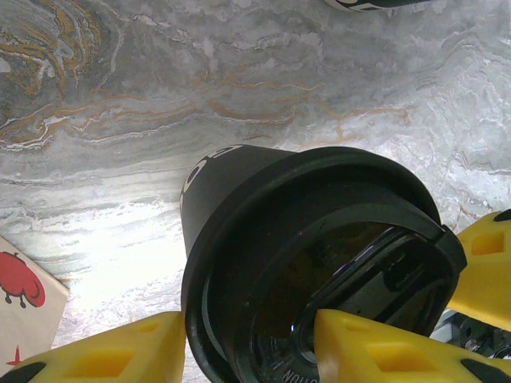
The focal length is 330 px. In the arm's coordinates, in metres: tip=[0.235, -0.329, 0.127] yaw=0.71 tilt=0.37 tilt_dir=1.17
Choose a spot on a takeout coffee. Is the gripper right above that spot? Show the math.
Takeout coffee: at (308, 254)
Going straight down, the gripper lands at: (248, 328)
Error right in the image ≈ 0.014 m
Error up in the image ≈ 0.024 m
Image right, in the arm's axes = (cos(yaw), sin(yaw)) = (cos(0.71), sin(0.71)) = (0.758, 0.652)
Image up, in the arm's axes = (-sin(yaw), cos(yaw)) = (-0.652, 0.758)
Move = error right * image right + error up * image up = 0.014 * (0.758, 0.652) + 0.024 * (-0.652, 0.758) = (-0.005, 0.027) m
New position = tip + move = (0.235, -0.329) + (-0.005, 0.027) = (0.230, -0.302) m
Distance to move = sqrt((-0.005)^2 + 0.027^2) = 0.027 m
Lined up (within 0.02 m)? 0.027 >= 0.02, so no
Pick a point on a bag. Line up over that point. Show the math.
Bag: at (2, 288)
Going straight down, the gripper lands at: (248, 328)
Error right in the image ≈ -0.084 m
Error up in the image ≈ -0.012 m, after correcting for the viewing angle (in raw pixels, the point is above the landing spot)
Image right, in the arm's axes = (cos(yaw), sin(yaw)) = (cos(0.71), sin(0.71)) = (0.758, 0.652)
Image up, in the arm's axes = (-sin(yaw), cos(yaw)) = (-0.652, 0.758)
Move = error right * image right + error up * image up = -0.084 * (0.758, 0.652) + (-0.012) * (-0.652, 0.758) = (-0.056, -0.064) m
New position = tip + move = (0.235, -0.329) + (-0.056, -0.064) = (0.179, -0.393) m
Distance to move = sqrt((-0.056)^2 + (-0.064)^2) = 0.085 m
Lined up to begin with (within 0.02 m)? 0.085 >= 0.02, so no
